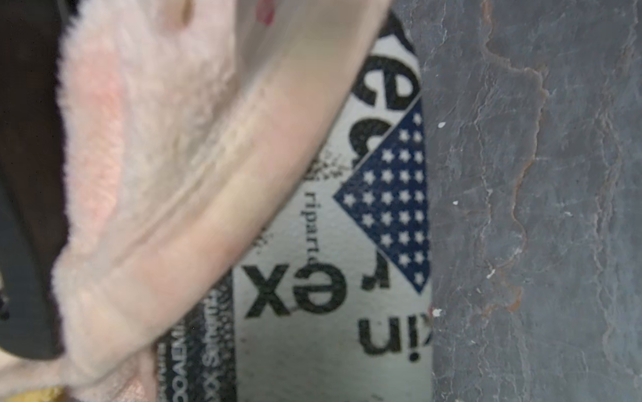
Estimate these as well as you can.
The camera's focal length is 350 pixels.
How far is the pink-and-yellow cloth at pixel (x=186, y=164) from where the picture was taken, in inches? Approximately 2.2 in.
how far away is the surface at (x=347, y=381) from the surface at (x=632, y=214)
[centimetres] 21.1 cm or so.
